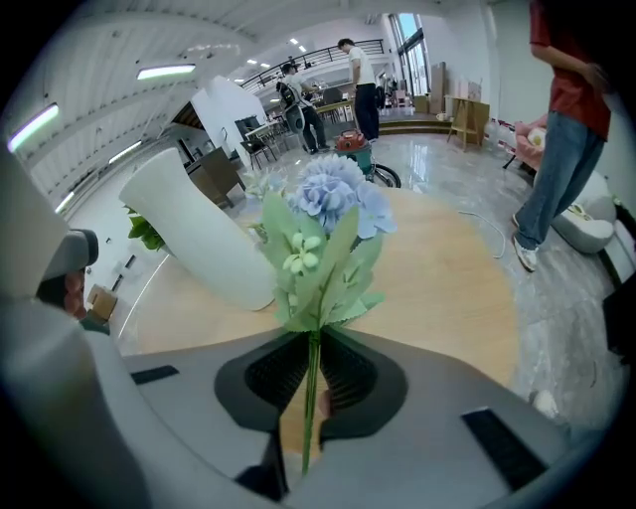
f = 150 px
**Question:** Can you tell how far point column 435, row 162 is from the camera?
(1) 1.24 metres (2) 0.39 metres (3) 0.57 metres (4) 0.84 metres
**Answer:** 1

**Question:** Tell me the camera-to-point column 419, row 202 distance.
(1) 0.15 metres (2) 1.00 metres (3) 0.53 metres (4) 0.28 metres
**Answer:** 4

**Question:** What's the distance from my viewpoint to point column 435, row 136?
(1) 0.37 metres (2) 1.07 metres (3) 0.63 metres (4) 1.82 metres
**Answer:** 4

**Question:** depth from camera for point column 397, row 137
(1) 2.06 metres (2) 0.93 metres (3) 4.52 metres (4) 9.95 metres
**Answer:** 1

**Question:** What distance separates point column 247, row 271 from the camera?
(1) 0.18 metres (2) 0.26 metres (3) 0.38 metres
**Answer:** 1

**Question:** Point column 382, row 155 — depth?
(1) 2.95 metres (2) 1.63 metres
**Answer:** 2

